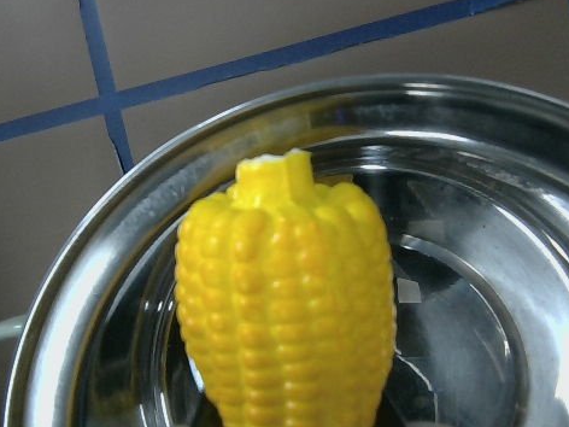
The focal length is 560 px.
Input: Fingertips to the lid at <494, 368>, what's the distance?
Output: That's about 12.8 cm.
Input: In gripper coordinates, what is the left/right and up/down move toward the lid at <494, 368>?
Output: It's 9.5 cm right and 2.5 cm down.
